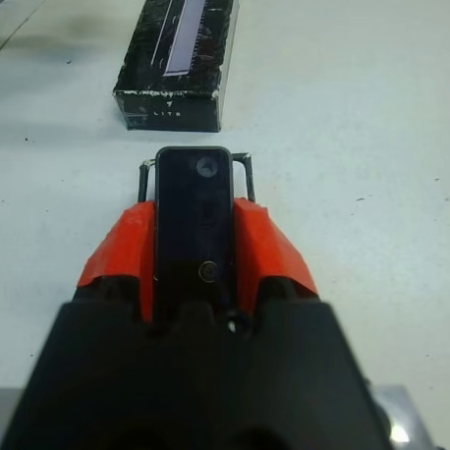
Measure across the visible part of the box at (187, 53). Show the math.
Physical size ≈ 6.0 cm
Endpoints: (129, 45), (228, 60)
Apparent size = √((228 − 129)² + (60 − 45)²) = 100 px
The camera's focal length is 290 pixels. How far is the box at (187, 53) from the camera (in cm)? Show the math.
Depth = focal length × physical size ÷ apparent size = 290 × 6.0 ÷ 100 = 17.4 cm
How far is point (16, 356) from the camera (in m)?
0.132
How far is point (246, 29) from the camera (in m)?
0.213
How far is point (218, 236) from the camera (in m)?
0.110
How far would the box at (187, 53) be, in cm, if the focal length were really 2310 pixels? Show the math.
Depth = focal length × physical size ÷ apparent size = 2310 × 6.0 ÷ 100 = 138.6 cm
